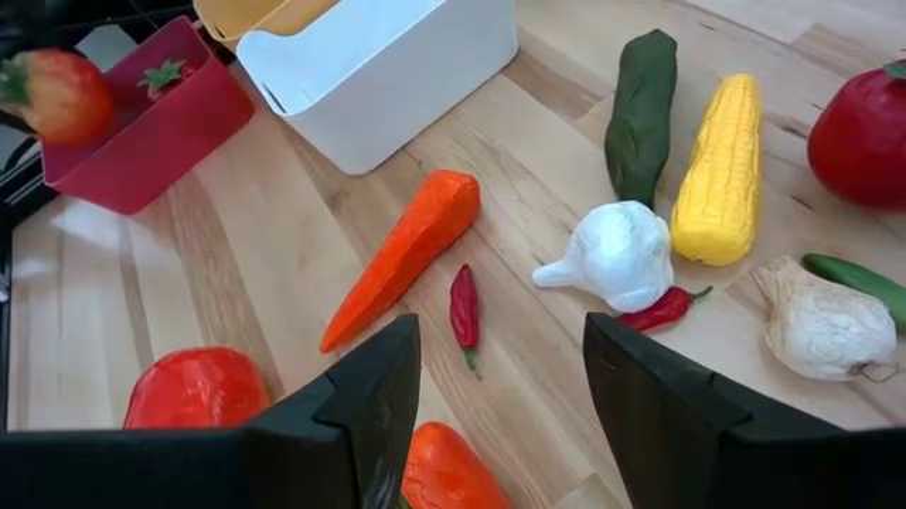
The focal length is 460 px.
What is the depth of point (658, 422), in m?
0.073
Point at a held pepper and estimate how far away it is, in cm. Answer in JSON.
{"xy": [51, 92], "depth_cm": 37.2}
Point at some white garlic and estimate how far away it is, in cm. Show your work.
Location: (615, 255)
Opposite edges: (574, 229), (654, 302)
Apparent size = sqrt((654 - 574)**2 + (302 - 229)**2) = 108 px
True size ~ 5.2 cm
Depth = focal length * true size / apparent size = 460 * 5.2 / 108 = 22.1 cm
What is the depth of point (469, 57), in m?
0.342
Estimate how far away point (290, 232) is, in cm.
36.7
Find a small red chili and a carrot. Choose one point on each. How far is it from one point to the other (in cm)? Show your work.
Small red chili: pixel (463, 306), depth ~ 27.3 cm
Carrot: pixel (404, 255), depth ~ 29.1 cm
Gap in the image plane ~ 4.8 cm
Depth gap = 29.1 - 27.3 = 1.8 cm
Distance = sqrt(gap in the image plane**2 + depth gap**2) = sqrt(4.8**2 + 1.8**2) = 5.1 cm
